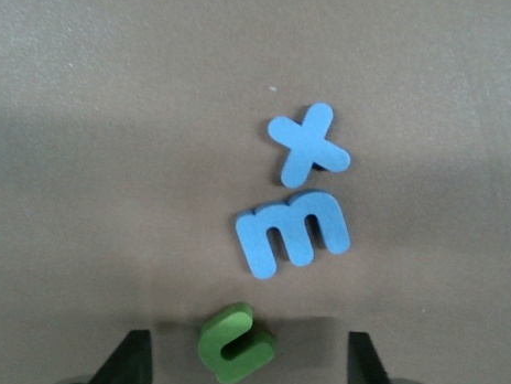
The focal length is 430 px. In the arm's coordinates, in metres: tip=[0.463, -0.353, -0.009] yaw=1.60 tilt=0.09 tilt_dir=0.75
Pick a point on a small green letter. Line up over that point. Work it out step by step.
Small green letter: at (234, 352)
Spot straight below the gripper: (248, 363)
Offset right in the image ≈ -0.005 m
Offset up in the image ≈ 0.008 m
Image right, in the arm's axes = (cos(yaw), sin(yaw)) = (cos(1.60), sin(1.60)) = (-0.029, 1.000)
Image up, in the arm's axes = (-sin(yaw), cos(yaw)) = (-1.000, -0.029)
Move = offset right × image right + offset up × image up = -0.005 × (-0.029, 1.000) + 0.008 × (-1.000, -0.029) = (-0.008, -0.005) m
Target = tip + move = (0.463, -0.353) + (-0.008, -0.005) = (0.455, -0.358) m
Distance to move = √((-0.008)² + (-0.005)²) = 0.009 m
Already lined up (within 0.02 m)? 0.009 < 0.02, so yes
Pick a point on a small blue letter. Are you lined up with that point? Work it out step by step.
Small blue letter: at (283, 216)
Spot straight below the gripper: (248, 363)
Offset right in the image ≈ 0.014 m
Offset up in the image ≈ 0.060 m
Image right, in the arm's axes = (cos(yaw), sin(yaw)) = (cos(1.60), sin(1.60)) = (-0.029, 1.000)
Image up, in the arm's axes = (-sin(yaw), cos(yaw)) = (-1.000, -0.029)
Move = offset right × image right + offset up × image up = 0.014 × (-0.029, 1.000) + 0.060 × (-1.000, -0.029) = (-0.060, 0.012) m
Target = tip + move = (0.463, -0.353) + (-0.060, 0.012) = (0.403, -0.341) m
Distance to move = √((-0.060)² + 0.012²) = 0.061 m
Lined up (within 0.02 m)? 0.061 ≥ 0.02, so no
